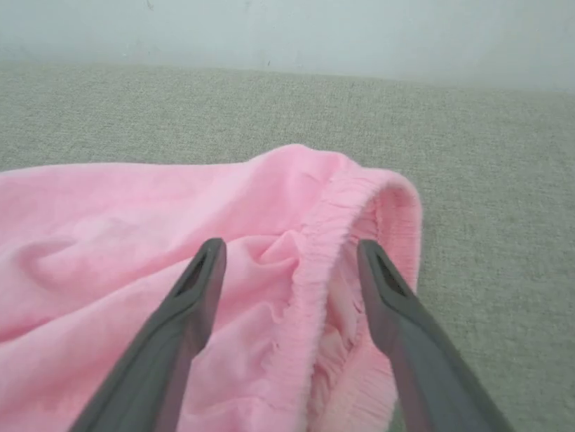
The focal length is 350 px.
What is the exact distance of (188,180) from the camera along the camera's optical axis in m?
0.210

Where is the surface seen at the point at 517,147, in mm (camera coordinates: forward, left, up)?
(230, -157, 46)

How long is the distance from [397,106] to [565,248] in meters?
0.144

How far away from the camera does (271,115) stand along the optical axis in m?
0.255

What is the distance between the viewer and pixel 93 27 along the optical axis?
1.231 feet

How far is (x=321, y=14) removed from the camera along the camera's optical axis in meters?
0.326

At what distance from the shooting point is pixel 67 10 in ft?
1.187

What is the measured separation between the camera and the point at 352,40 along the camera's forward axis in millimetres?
342

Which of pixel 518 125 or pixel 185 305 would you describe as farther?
pixel 518 125

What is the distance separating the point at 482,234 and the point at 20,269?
23.8cm

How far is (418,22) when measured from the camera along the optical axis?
31.7 cm

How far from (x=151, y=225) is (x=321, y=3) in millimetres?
264

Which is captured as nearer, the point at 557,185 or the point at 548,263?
the point at 548,263

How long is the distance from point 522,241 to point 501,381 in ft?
0.257

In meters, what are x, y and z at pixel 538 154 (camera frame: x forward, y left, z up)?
(0.227, -0.169, 0.041)

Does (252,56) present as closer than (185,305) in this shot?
No

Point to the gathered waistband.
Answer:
[315, 270]

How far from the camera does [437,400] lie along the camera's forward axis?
6.3cm
